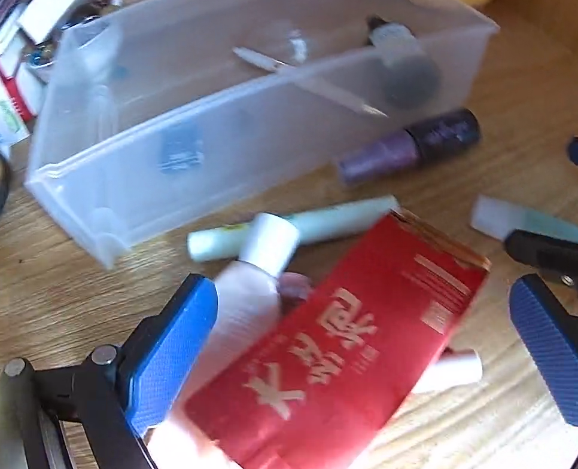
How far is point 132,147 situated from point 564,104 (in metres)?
0.304

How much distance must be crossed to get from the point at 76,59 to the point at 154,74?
72mm

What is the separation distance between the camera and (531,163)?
7.70 inches

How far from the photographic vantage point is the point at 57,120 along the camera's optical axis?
0.164 m

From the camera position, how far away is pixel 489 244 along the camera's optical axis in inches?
6.81

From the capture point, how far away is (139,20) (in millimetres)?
225

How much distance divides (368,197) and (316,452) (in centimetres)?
13.7

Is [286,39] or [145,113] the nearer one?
[145,113]

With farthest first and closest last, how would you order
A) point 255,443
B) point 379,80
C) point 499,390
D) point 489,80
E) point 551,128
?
point 489,80 → point 551,128 → point 379,80 → point 499,390 → point 255,443

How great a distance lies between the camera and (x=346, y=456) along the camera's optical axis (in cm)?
10.3

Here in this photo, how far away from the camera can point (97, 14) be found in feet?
0.844

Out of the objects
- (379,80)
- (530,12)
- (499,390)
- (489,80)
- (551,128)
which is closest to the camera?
(499,390)

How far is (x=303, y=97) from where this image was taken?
15.8 cm

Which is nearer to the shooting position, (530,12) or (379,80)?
(379,80)

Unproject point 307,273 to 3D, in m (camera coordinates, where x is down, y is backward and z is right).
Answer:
(0.019, -0.179, 0.009)

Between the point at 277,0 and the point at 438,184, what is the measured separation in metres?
0.198

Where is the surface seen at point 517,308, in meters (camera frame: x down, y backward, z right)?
(0.025, -0.095, 0.067)

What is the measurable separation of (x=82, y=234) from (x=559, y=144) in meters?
0.302

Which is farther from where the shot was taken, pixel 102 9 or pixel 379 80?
pixel 102 9

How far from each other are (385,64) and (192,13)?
170 millimetres

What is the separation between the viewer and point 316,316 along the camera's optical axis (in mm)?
138

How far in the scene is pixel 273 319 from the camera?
148 millimetres

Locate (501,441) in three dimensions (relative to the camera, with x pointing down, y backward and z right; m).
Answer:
(0.097, -0.123, 0.085)
